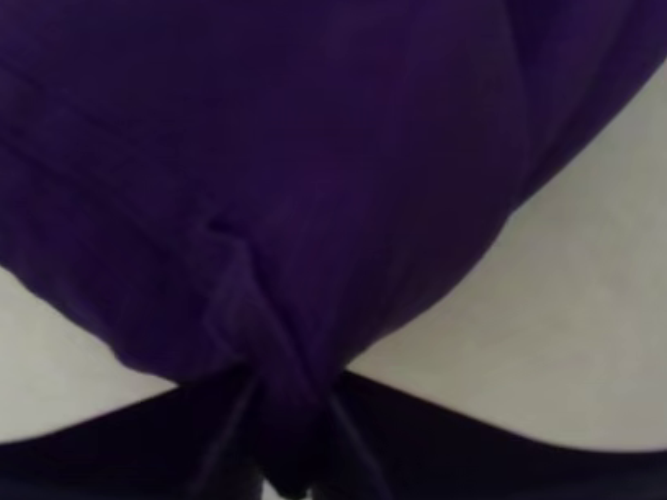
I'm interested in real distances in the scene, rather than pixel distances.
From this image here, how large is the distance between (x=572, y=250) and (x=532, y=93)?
51 millimetres

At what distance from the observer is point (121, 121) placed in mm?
149

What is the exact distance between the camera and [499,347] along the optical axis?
0.167 m

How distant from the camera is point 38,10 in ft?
0.471

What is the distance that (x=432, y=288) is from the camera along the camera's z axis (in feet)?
0.533

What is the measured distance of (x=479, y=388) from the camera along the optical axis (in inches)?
6.58

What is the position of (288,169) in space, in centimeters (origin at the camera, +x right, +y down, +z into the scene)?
(-1.2, -2.3, 15.6)

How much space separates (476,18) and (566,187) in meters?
0.059

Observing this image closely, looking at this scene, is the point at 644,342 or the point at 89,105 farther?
the point at 644,342

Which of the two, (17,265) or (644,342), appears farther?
(644,342)

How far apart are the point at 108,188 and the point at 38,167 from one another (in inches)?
0.91

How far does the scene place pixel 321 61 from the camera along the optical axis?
158mm

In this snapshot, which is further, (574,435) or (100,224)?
(574,435)

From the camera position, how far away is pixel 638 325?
17.5cm

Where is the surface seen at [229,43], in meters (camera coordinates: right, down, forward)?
(-0.029, -0.060, 0.153)

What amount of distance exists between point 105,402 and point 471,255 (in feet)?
0.381

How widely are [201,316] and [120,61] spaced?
0.077m

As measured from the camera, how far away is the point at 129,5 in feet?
0.484

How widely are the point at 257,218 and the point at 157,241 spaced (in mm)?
28

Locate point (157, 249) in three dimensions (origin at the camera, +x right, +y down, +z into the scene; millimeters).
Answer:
(-48, 0, 148)

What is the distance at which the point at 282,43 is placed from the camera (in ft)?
0.510
